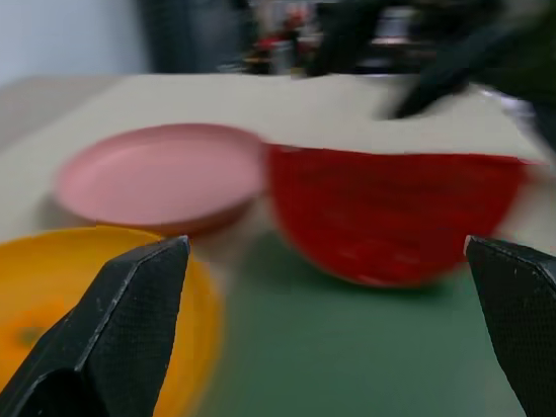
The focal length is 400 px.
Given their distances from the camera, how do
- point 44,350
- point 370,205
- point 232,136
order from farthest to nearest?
point 232,136, point 370,205, point 44,350

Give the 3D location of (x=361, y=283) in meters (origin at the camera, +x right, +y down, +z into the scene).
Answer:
(0.052, 0.048, 0.249)

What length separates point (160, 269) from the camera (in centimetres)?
8.3

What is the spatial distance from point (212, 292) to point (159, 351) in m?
0.16

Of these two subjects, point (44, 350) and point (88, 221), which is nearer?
point (44, 350)

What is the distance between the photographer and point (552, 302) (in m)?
0.07

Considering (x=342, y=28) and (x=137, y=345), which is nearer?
(x=137, y=345)

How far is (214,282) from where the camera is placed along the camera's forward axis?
0.26 meters

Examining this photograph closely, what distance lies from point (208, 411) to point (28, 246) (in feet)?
0.65

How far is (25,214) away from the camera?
1.169ft

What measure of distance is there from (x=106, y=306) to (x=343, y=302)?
0.19 m

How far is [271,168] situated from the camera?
25.6cm

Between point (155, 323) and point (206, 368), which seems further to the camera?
point (206, 368)

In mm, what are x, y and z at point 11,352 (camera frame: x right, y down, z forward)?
(-149, 81, 224)

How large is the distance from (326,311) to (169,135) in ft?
1.03

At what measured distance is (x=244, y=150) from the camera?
1.396 feet

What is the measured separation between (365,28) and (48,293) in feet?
0.85

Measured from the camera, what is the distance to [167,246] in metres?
0.09

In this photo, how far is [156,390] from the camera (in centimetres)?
7.7

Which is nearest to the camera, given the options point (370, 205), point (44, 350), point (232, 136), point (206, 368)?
point (44, 350)

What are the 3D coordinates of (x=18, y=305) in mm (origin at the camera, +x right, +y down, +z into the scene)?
(-164, 62, 255)

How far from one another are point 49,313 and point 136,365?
0.22m

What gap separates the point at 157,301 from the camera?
0.08 meters
